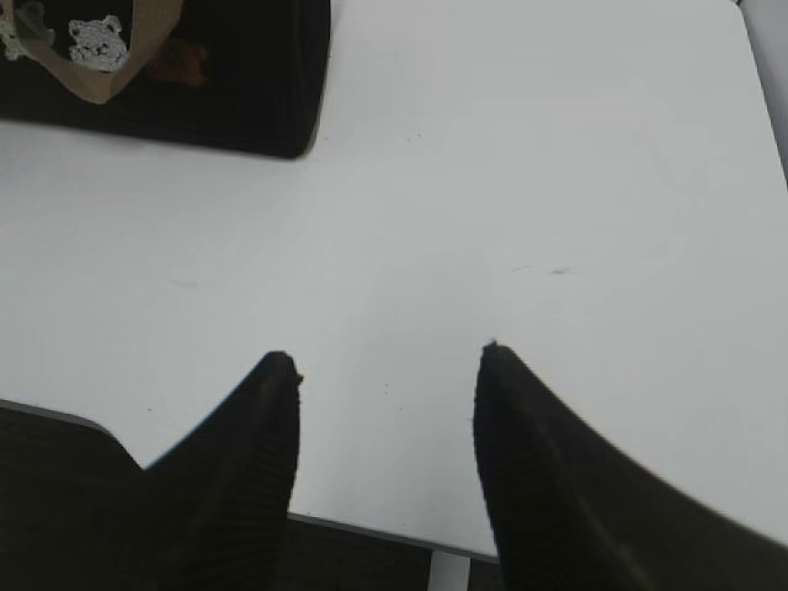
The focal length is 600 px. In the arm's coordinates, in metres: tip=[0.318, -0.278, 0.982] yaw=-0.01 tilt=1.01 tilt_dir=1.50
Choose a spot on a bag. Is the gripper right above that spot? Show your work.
Bag: at (234, 75)
Spot straight below the gripper: (339, 566)
Error right in the picture ≈ -0.078 m
Error up in the picture ≈ 0.263 m
Picture right, in the arm's axes = (cos(yaw), sin(yaw)) = (cos(-0.01), sin(-0.01)) = (1.000, -0.010)
Picture up, in the arm's axes = (-sin(yaw), cos(yaw)) = (0.010, 1.000)
Move = error right * picture right + error up * picture up = -0.078 * (1.000, -0.010) + 0.263 * (0.010, 1.000) = (-0.075, 0.264) m
New position = tip + move = (0.318, -0.278) + (-0.075, 0.264) = (0.243, -0.014) m
Length of the move = sqrt((-0.075)^2 + 0.264^2) = 0.274 m
Lined up (within 0.02 m)? 0.274 >= 0.02, so no
